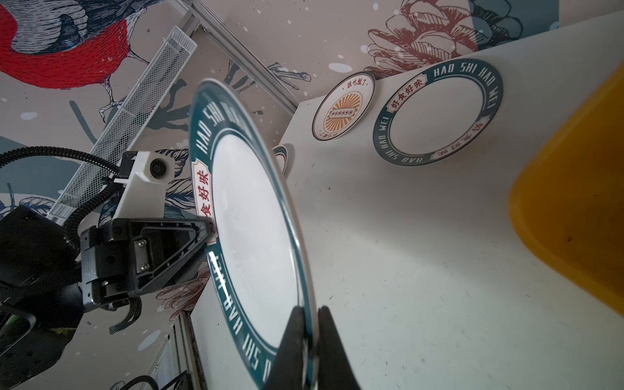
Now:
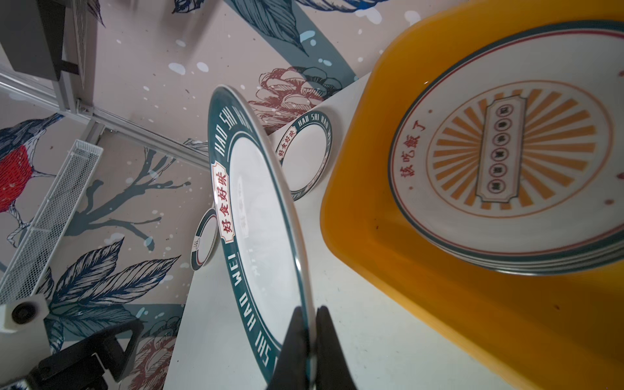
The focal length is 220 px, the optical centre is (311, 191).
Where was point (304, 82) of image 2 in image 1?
[467, 16]
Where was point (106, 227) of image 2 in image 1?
[180, 130]
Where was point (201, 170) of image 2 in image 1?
[275, 103]
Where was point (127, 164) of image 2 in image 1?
[210, 72]
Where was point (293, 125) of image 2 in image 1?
[425, 73]
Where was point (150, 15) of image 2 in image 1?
out of view
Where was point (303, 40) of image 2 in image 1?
out of view
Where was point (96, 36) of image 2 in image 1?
out of view
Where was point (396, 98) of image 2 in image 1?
out of view
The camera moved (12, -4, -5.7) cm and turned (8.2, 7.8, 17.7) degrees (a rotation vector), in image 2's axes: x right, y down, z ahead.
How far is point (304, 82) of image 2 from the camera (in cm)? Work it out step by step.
Match in image 1: (467, 16)
Lens distortion: small, but non-square pixels can throw off triangulation
Depth by eye: about 44.2 cm
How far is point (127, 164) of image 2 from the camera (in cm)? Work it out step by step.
Match in image 1: (210, 72)
Lens distortion: small, but non-square pixels can throw off triangulation
Depth by eye: about 67.3 cm
